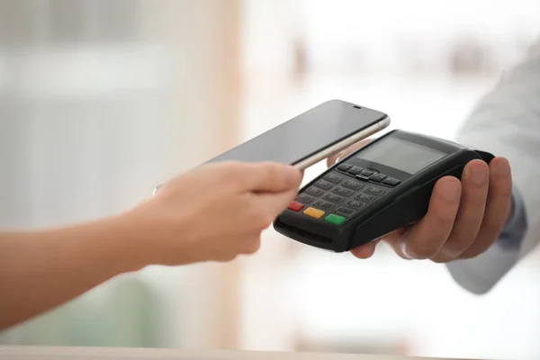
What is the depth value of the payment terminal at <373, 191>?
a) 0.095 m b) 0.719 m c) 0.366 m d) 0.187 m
b
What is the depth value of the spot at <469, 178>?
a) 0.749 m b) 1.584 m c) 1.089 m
a
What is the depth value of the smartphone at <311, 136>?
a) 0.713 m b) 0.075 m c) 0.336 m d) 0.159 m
a
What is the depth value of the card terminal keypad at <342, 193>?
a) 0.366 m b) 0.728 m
b
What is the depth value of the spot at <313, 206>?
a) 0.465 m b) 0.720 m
b
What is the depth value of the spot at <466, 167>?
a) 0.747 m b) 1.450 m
a
